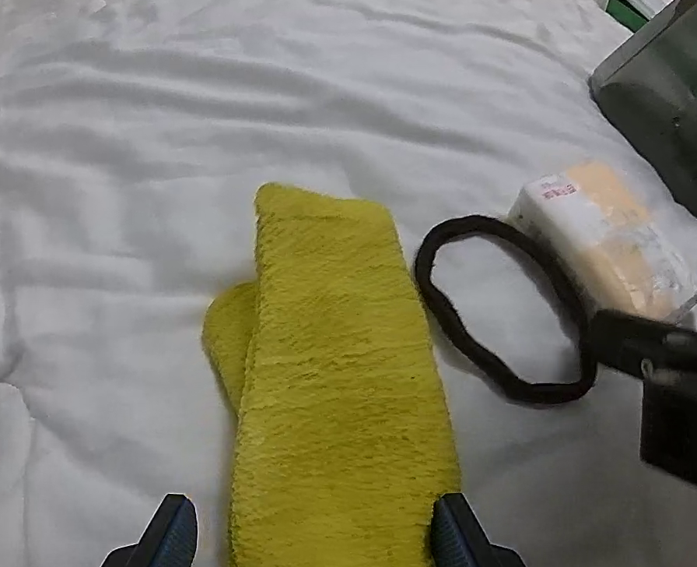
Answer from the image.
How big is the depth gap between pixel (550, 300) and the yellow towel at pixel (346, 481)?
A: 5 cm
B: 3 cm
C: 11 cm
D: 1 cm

A

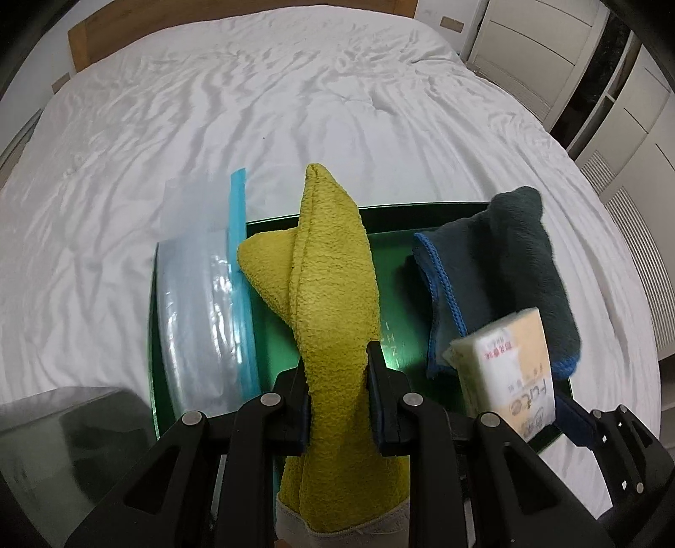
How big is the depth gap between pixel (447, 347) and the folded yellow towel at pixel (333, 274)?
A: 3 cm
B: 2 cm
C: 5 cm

A

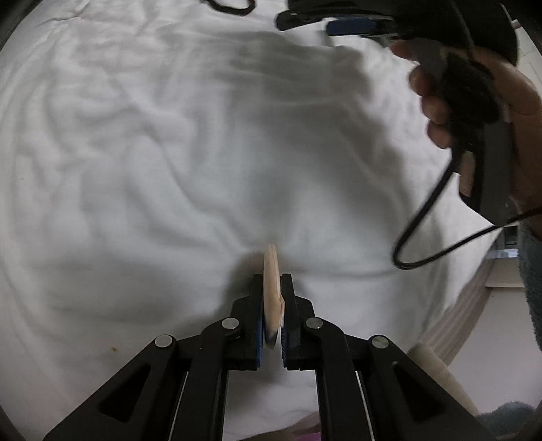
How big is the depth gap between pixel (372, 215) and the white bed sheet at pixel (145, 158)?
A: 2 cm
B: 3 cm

B

